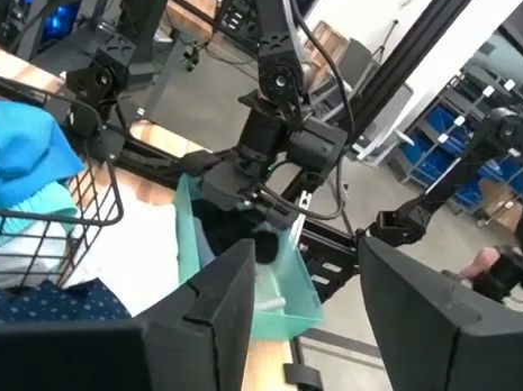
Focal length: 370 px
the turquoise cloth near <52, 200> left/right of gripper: left
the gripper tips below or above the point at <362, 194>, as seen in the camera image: below
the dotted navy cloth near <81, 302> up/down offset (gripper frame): down 14 cm
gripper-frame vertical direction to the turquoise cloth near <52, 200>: down
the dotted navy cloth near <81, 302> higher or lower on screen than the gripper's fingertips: lower
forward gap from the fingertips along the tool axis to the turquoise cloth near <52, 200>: 22 cm
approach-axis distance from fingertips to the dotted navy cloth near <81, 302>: 16 cm
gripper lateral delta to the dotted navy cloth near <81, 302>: left 18 cm
